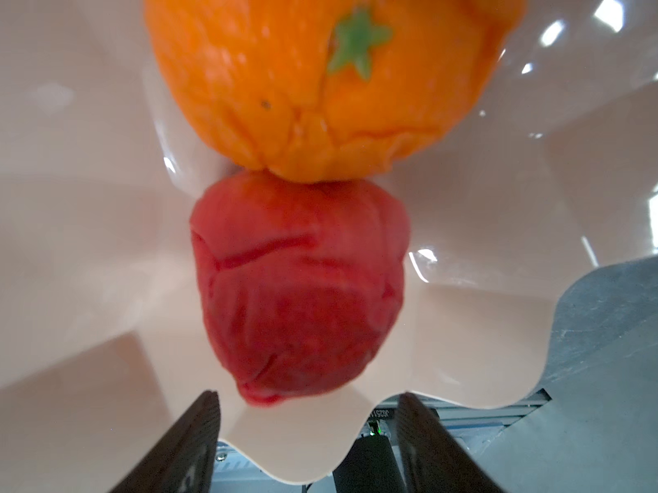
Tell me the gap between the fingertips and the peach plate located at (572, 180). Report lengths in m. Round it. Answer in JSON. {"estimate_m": 0.12}
